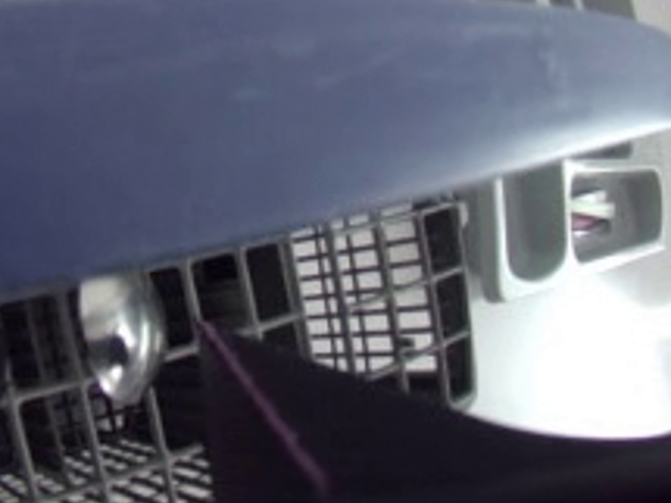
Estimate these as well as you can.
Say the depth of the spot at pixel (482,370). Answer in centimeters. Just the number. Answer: 41.9
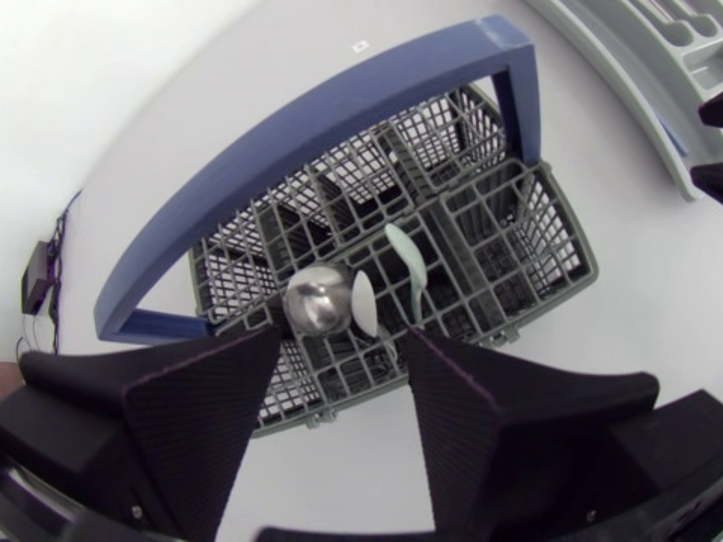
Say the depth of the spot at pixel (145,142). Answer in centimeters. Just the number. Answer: 49.5
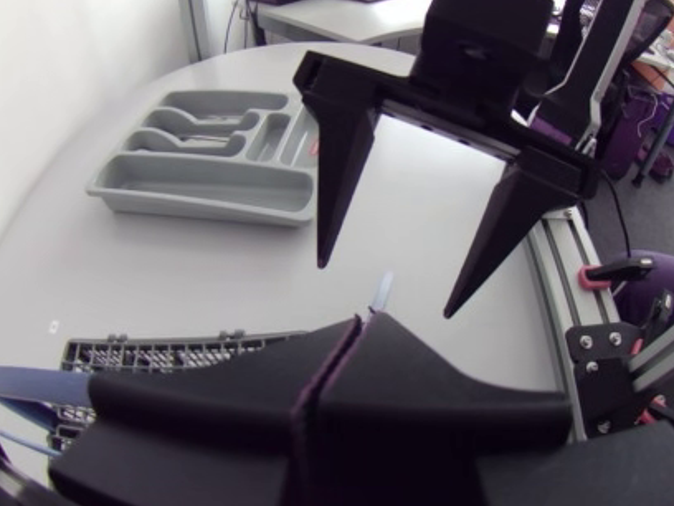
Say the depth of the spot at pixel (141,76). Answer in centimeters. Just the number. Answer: 92.8
